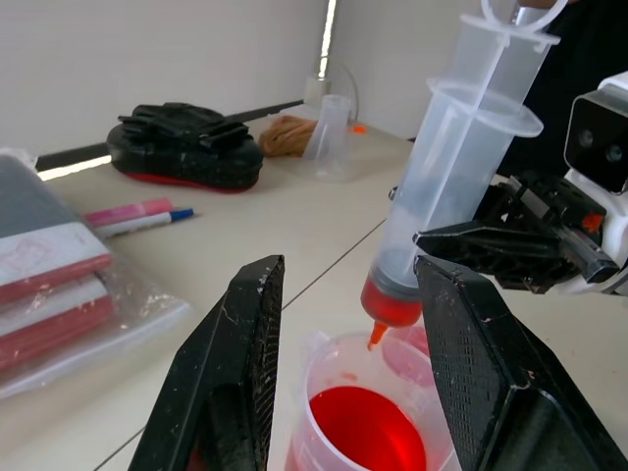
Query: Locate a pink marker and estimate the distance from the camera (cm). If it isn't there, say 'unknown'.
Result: (122,211), 48 cm
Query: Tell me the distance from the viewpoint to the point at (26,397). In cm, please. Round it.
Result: 29
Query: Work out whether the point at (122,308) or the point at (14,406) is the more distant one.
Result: point at (122,308)
